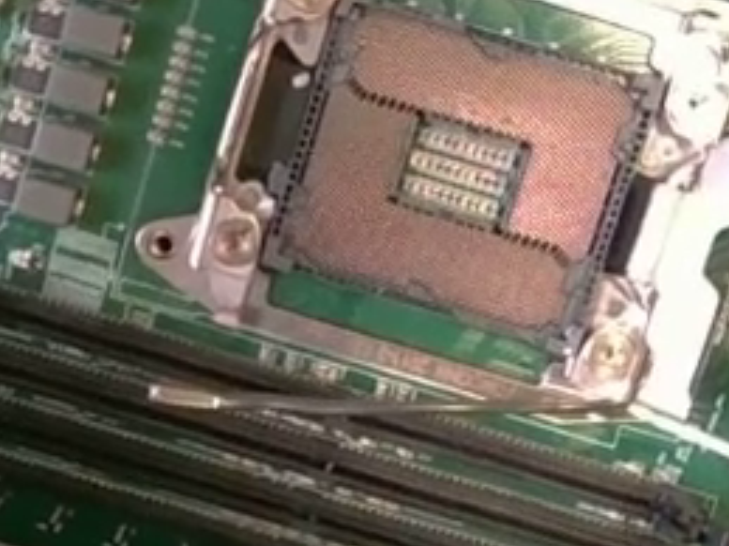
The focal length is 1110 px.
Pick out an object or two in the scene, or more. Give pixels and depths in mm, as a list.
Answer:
- open processor socket (443,170): 202 mm

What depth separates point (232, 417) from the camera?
0.20m

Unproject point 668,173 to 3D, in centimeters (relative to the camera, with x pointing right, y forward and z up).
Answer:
(5.4, 20.4, 1.8)

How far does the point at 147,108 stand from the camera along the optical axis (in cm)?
19.8

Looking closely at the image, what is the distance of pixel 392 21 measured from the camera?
197 millimetres

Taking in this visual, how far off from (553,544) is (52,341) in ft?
0.32

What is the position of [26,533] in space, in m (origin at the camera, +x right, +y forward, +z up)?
(-0.056, 0.180, -0.043)

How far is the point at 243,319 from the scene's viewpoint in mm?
203

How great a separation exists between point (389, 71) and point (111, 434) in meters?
0.08

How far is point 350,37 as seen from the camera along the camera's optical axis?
197 millimetres

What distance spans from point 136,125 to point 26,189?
0.02m

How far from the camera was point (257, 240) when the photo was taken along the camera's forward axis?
19.6 cm

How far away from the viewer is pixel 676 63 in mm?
203

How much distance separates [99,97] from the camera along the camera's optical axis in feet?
0.63

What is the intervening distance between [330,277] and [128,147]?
0.04m
